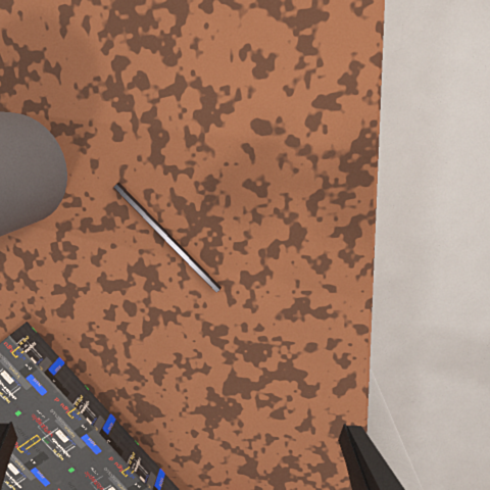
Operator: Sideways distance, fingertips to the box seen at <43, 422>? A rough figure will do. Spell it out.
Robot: Left: nine centimetres
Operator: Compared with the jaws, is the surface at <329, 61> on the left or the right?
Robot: Right
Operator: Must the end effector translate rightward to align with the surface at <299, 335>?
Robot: Yes
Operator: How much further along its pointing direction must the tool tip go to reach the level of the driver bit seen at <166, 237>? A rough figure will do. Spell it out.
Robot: Twelve centimetres
